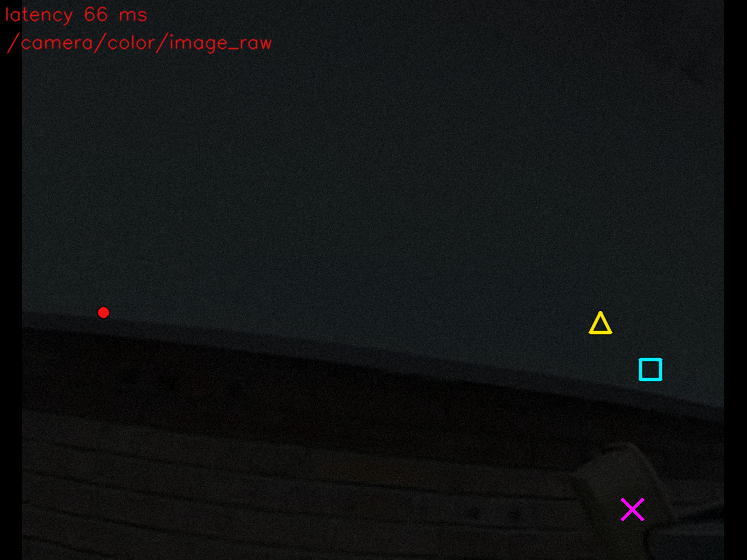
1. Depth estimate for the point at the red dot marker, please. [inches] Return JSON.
{"answer_in": 20.2}
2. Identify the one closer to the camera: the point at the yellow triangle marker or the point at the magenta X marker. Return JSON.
{"answer": "point at the magenta X marker"}
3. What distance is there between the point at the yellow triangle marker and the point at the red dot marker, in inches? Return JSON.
{"answer_in": 32.8}
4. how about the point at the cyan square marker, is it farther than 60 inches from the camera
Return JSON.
{"answer": false}
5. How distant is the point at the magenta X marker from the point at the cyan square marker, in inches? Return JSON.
{"answer_in": 21.6}
